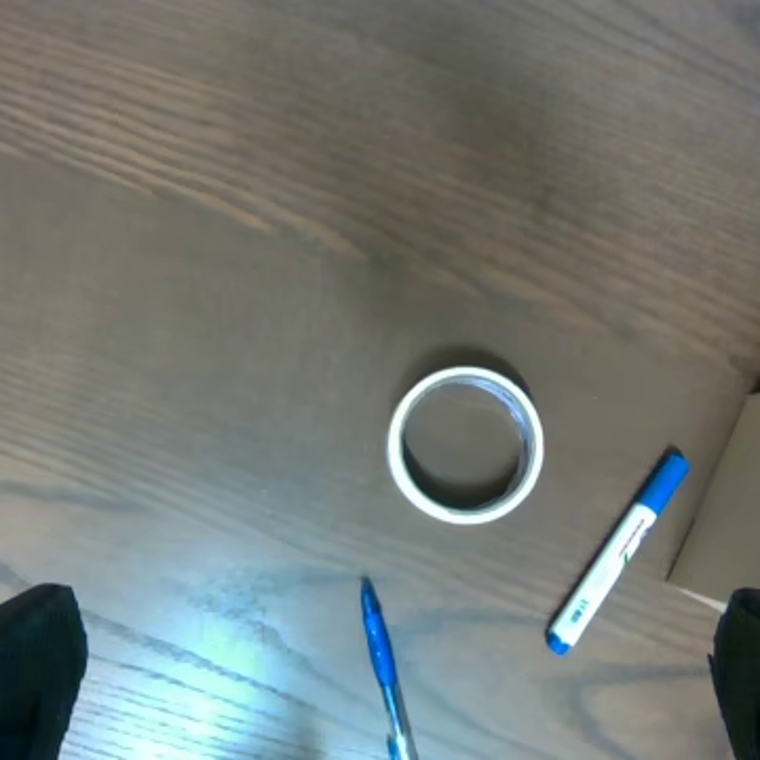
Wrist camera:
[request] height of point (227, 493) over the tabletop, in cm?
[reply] 0.0 cm
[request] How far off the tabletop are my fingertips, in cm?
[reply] 31.9 cm
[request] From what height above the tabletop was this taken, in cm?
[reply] 41.7 cm
